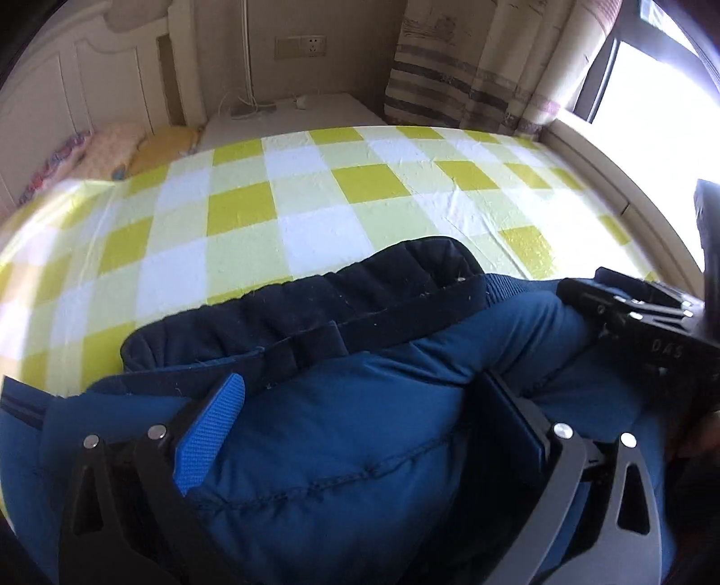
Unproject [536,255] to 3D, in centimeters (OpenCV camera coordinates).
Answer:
(15.1, -3.5, 20.1)

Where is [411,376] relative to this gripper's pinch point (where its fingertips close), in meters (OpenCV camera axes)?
(0.019, -0.006, -0.034)

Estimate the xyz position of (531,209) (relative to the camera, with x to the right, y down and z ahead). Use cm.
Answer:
(18.3, -9.2, 24.2)

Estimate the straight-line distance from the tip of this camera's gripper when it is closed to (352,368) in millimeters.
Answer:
36

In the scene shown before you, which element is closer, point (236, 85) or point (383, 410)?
point (383, 410)

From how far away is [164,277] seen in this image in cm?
16.1

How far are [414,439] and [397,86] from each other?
0.853m

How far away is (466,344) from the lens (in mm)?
100

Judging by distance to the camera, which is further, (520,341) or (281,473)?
(520,341)

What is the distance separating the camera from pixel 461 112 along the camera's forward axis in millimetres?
578

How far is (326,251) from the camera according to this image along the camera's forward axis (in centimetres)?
18.3

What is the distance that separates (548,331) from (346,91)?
1069mm

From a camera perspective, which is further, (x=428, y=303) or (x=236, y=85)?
(x=236, y=85)

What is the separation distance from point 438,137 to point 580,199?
0.227m

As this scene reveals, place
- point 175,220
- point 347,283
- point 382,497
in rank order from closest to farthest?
1. point 382,497
2. point 347,283
3. point 175,220

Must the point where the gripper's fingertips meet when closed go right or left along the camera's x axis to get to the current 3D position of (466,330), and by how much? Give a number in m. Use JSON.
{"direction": "right", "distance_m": 0.043}

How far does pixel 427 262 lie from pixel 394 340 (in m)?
0.061

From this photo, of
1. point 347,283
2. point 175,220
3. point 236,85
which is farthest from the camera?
point 236,85

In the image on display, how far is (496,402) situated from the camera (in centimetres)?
8.5

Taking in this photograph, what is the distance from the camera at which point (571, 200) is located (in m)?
0.276

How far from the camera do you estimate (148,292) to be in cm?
15.2

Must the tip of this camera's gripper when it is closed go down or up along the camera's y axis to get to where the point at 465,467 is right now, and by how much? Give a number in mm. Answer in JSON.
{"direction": "down", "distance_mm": 25}

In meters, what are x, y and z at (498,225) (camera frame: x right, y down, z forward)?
(0.123, -0.063, 0.218)

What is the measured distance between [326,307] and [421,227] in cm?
11.0

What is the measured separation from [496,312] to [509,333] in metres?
0.010

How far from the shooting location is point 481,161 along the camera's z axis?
289mm

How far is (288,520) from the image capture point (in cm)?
7.1
